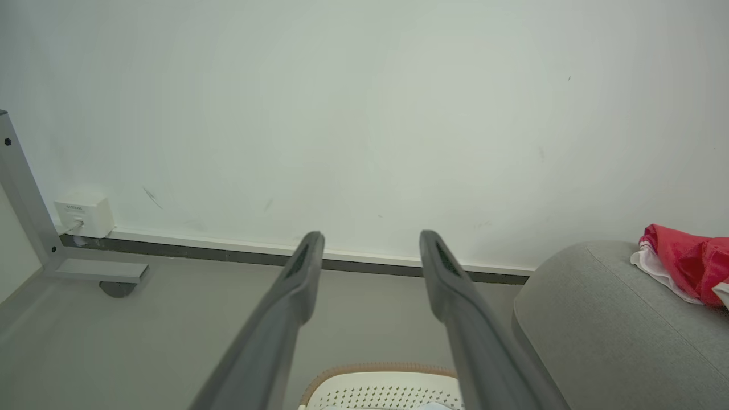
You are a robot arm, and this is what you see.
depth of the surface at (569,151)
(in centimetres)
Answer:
67 cm or so.
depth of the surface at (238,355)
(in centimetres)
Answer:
Somewhere near 6 cm.
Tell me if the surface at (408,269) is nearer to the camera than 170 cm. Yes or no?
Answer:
yes
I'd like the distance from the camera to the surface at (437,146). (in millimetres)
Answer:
It's roughly 631 mm from the lens.
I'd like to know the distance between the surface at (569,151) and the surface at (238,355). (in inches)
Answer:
Roughly 33 in.
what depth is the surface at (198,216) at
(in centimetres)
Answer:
The surface at (198,216) sits about 67 cm away.
